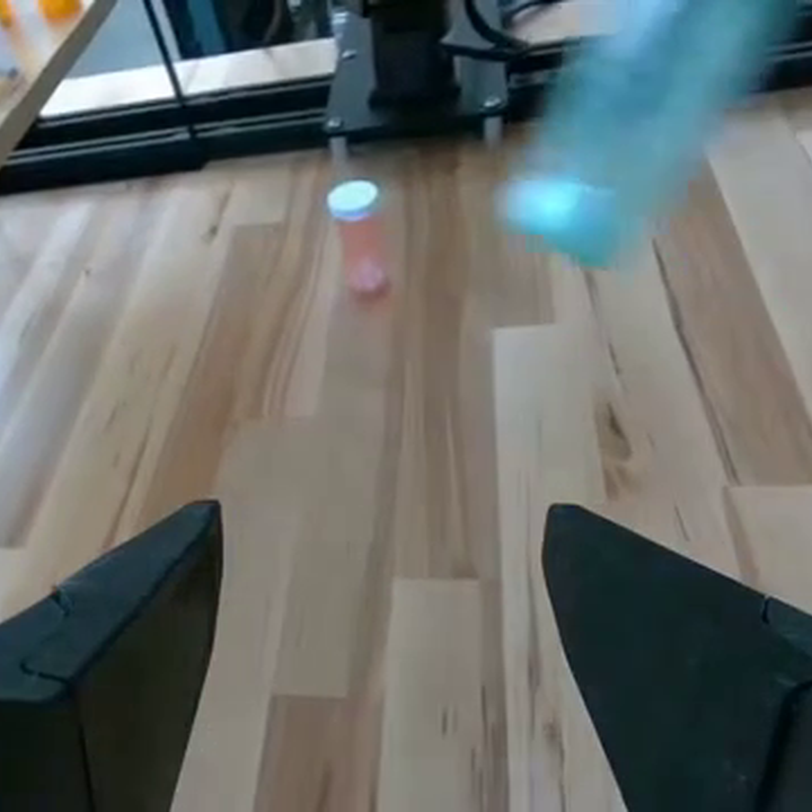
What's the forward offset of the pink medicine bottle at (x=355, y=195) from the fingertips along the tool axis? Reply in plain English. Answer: In the pointing direction, the distance still to close between the jaws and the pink medicine bottle at (x=355, y=195) is 0.294 m.
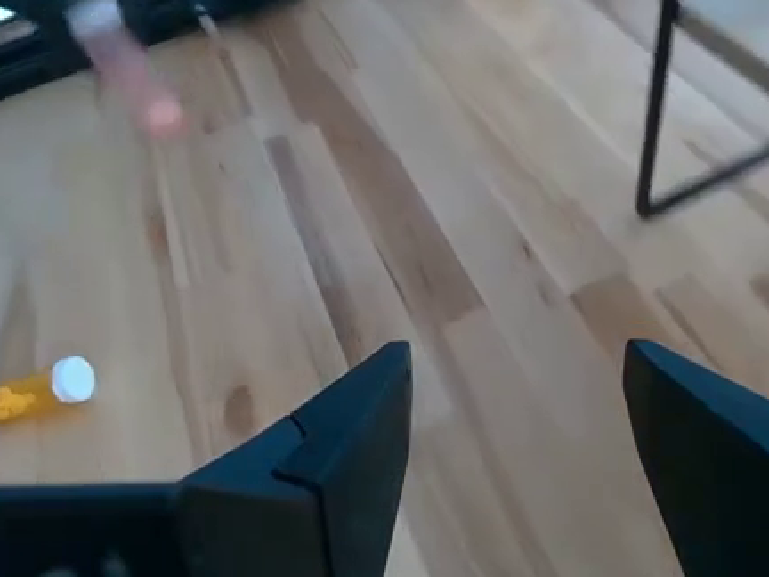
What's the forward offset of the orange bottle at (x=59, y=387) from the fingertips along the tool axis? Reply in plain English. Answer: In the pointing direction, the distance still to close between the jaws and the orange bottle at (x=59, y=387) is 0.183 m.
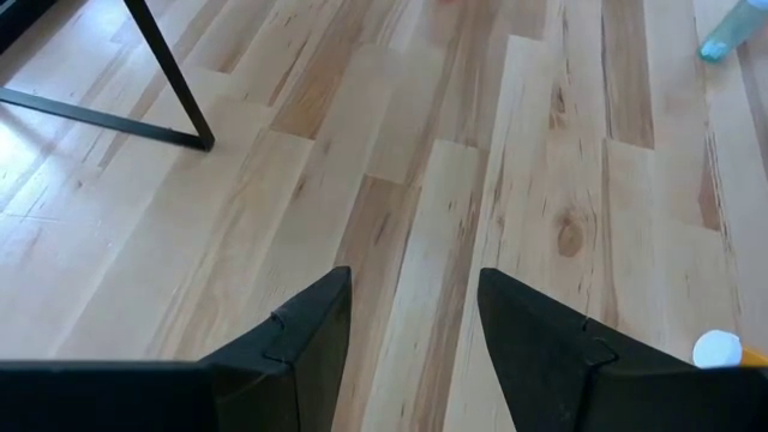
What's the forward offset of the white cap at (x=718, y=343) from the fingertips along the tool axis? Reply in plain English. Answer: In the pointing direction, the distance still to close between the jaws and the white cap at (x=718, y=343) is 0.093 m.
